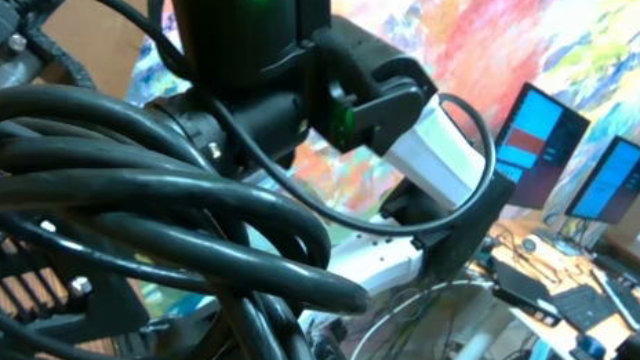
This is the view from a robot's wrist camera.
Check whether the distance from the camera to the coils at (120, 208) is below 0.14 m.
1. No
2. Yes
2
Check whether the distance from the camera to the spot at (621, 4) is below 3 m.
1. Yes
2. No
1
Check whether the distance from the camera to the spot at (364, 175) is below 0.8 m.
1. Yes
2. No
2
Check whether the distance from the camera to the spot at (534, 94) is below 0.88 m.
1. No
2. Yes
1
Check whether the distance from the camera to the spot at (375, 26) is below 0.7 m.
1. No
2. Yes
1
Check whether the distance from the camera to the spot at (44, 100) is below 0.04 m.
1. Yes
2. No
2
